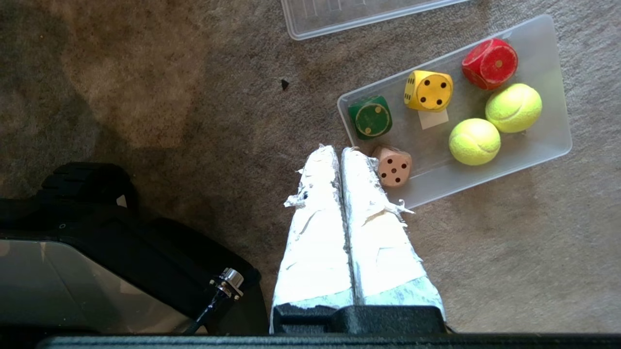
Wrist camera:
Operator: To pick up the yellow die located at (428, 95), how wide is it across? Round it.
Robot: about 6 cm
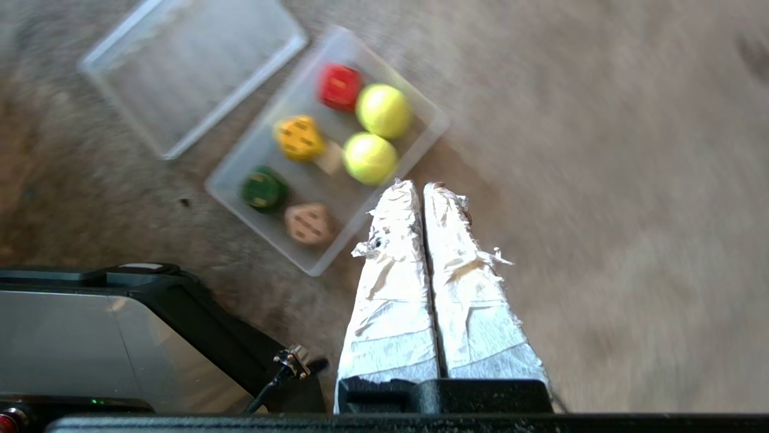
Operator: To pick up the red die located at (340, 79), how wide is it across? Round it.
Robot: about 5 cm
